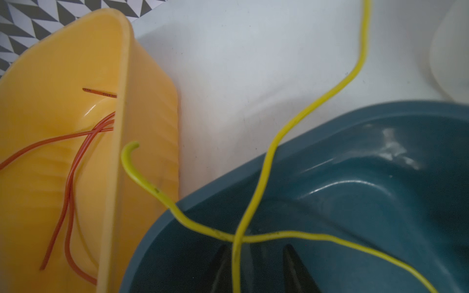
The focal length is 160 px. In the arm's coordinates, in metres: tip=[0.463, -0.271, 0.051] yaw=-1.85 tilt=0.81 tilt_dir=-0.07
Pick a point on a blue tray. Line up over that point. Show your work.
Blue tray: pixel (380, 203)
Where the gripper would land: (259, 245)
Offset right in the picture: about 0.084 m
Offset up in the picture: about 0.026 m
Picture right, in the arm's axes = (cos(yaw), sin(yaw)) = (cos(-1.85), sin(-1.85)) = (-0.276, -0.961)
Picture up, in the arm's axes = (-sin(yaw), cos(yaw)) = (0.961, -0.276)
Move = offset right * picture right + offset up * picture up = 0.084 * (-0.276, -0.961) + 0.026 * (0.961, -0.276) = (0.002, -0.088) m
New position = tip + move = (0.463, -0.271) + (0.002, -0.088) = (0.465, -0.359) m
Length of the move = sqrt(0.002^2 + (-0.088)^2) = 0.088 m
Lined up before the move (within 0.02 m)? 0.088 >= 0.02, so no
